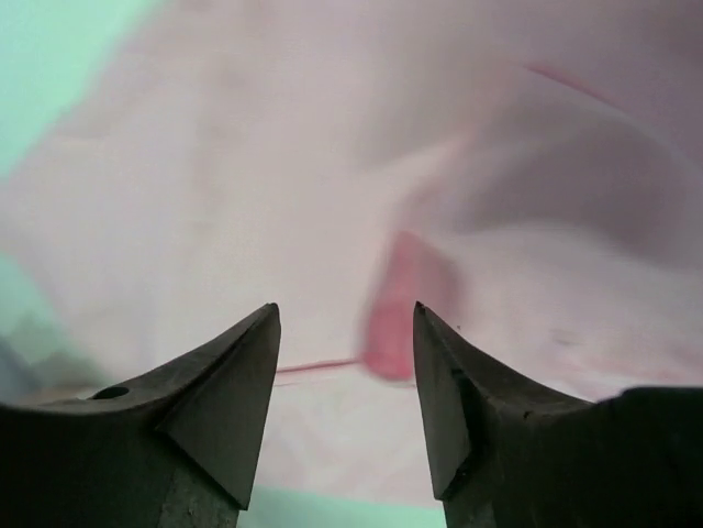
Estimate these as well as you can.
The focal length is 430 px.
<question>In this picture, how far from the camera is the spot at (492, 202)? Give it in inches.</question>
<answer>Around 6.0 in</answer>
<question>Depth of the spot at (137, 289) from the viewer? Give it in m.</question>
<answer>Around 0.295 m</answer>
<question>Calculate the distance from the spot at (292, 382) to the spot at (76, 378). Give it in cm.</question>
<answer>Around 33.4 cm</answer>
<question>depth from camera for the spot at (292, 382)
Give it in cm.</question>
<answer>Around 27.2 cm</answer>
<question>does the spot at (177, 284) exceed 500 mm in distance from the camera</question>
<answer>Nope</answer>
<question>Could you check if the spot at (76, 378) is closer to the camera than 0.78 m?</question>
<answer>Yep</answer>
